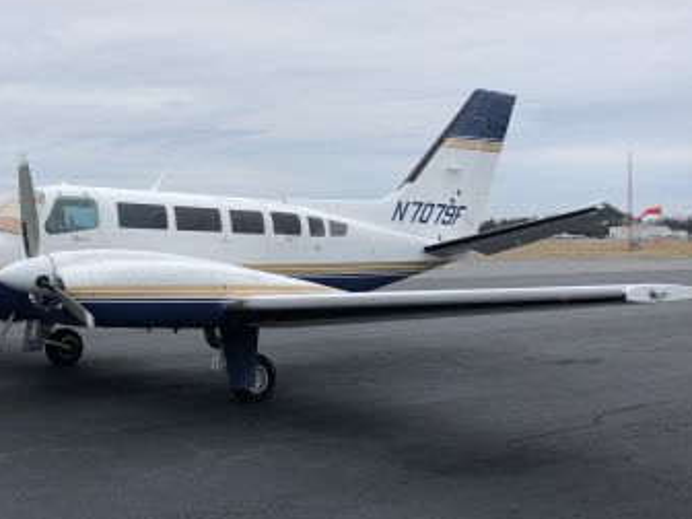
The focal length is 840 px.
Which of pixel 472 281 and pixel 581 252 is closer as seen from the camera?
pixel 472 281

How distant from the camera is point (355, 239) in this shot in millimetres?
13566

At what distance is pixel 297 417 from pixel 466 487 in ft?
9.14

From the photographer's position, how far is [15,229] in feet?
31.8

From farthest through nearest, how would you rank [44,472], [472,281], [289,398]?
1. [472,281]
2. [289,398]
3. [44,472]

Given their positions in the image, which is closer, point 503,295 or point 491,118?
point 503,295

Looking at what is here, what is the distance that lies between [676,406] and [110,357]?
7.92 meters

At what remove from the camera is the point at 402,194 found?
15.1m

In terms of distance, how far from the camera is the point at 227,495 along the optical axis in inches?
245

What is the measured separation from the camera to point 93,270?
27.6 feet

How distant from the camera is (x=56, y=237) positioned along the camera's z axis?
9878 millimetres

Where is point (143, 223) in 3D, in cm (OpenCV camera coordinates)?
(-264, -47, 1070)

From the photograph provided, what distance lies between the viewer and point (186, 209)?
1129 centimetres

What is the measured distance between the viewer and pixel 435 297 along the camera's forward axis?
838cm

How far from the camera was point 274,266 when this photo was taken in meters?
12.3

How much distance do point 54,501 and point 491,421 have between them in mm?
5087

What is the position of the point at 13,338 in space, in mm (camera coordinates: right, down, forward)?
(-6180, 1482, 14982)

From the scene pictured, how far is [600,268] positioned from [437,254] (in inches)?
1225

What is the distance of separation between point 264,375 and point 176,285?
1.75 m

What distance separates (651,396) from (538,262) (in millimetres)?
41136

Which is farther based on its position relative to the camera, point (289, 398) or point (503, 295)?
point (289, 398)

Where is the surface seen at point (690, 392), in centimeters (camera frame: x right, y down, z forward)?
(436, 171, 1152)

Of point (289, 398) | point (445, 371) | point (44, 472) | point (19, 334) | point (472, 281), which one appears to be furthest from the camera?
point (472, 281)
